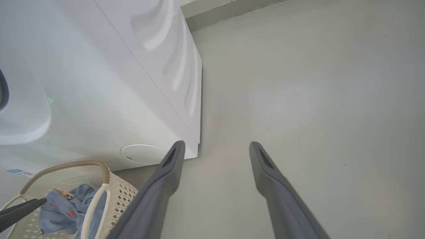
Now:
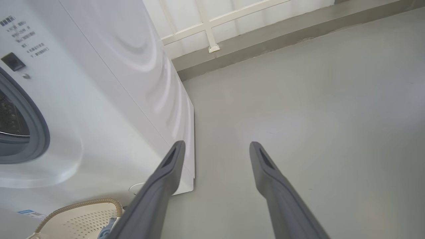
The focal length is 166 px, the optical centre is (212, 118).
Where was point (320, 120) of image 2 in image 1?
[367, 81]
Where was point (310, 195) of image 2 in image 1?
[349, 174]
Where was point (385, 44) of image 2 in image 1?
out of view
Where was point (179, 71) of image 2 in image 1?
[187, 19]
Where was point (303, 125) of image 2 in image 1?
[344, 87]
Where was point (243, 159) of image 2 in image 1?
[261, 125]
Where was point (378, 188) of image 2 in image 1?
out of view
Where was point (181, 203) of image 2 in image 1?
[185, 171]
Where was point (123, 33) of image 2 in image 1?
out of view
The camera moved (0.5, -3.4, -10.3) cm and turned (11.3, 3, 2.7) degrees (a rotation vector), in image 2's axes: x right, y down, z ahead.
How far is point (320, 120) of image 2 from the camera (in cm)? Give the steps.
In image 1: (367, 81)
Lens distortion: too large to triangulate
Depth by eye ≈ 50.8 cm
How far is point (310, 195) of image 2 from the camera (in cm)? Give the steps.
In image 1: (349, 174)
Lens distortion: small
Corrected for the turn = (349, 174) rotated by (-11.3, -3, -2.7) degrees = (349, 203)
Parallax in x = 349 - 310 = 39 px
Pixels from centre = 349 - 212 = 137 px
Depth = (focal length · move right - pixels from centre · move ahead) / parallax = (166 · 0.5 - 137 · (-10.3)) / 39 = (83 - (-1411.1)) / 39 = 1494.1 / 39 = 38.3 cm
